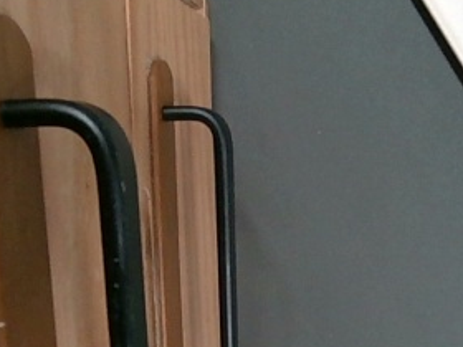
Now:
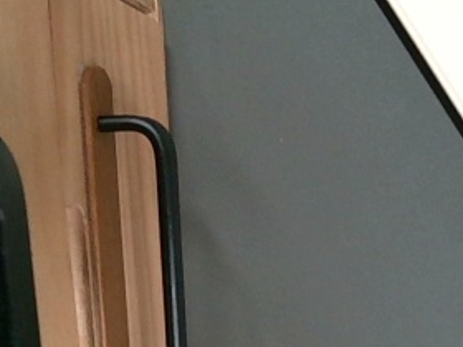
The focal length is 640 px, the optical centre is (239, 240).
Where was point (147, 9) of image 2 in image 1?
[197, 5]
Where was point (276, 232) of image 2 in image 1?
[312, 219]
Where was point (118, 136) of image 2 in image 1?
[176, 125]
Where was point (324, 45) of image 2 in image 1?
[362, 42]
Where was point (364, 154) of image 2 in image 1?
[397, 146]
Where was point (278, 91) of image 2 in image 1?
[317, 86]
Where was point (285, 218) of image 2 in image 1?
[320, 206]
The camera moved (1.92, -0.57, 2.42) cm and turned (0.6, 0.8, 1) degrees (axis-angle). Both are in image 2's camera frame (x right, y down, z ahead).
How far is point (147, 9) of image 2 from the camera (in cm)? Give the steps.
Match in image 1: (197, 5)
Lens distortion: small
With the camera's turn undone = (197, 5) rotated by (-0.6, -0.8, -1) degrees = (184, 13)
Parallax in x = 184 - 147 = 37 px
Pixels from centre = 184 - 239 = -55 px
Depth = (focal length * move right - pixels from centre * move ahead) / parallax = (640 * 1.92 - (-55) * 2.42) / 37 = (1228.8 - (-133.1)) / 37 = 1361.9 / 37 = 36.8 cm
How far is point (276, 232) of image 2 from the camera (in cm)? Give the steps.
Match in image 1: (312, 219)
Lens distortion: small
With the camera's turn undone = (312, 219) rotated by (-0.6, -0.8, -1) degrees = (303, 225)
Parallax in x = 303 - 276 = 27 px
Pixels from centre = 303 - 239 = 64 px
Depth = (focal length * move right - pixels from centre * move ahead) / parallax = (640 * 1.92 - 64 * 2.42) / 27 = (1228.8 - 154.88) / 27 = 1073.92 / 27 = 39.8 cm
